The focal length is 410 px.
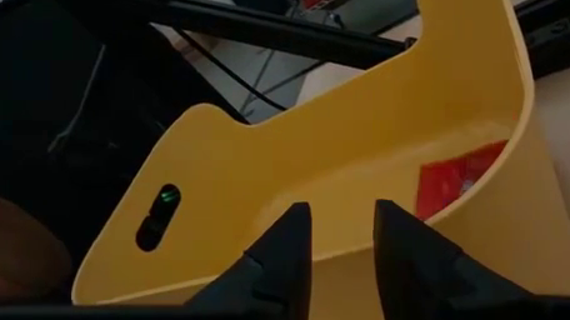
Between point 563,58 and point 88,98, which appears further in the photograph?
point 88,98

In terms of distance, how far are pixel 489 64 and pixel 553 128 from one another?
0.193 ft

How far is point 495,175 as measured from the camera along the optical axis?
0.340 feet

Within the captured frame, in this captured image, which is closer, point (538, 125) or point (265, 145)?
point (538, 125)

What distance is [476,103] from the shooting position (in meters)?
0.262

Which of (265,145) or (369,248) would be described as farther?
(265,145)

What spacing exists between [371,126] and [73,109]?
49.3 cm

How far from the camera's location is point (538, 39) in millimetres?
268

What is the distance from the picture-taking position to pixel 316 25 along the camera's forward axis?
0.302 m

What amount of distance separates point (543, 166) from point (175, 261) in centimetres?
25.7

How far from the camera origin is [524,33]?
284 millimetres

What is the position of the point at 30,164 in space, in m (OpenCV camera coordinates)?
(-0.373, 0.006, 0.600)

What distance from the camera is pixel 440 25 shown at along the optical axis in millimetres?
237

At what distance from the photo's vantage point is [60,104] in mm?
609

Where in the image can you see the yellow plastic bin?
[305, 158]

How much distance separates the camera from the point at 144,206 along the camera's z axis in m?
0.311

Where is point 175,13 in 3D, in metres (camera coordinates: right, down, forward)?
(-0.086, -0.115, 0.315)
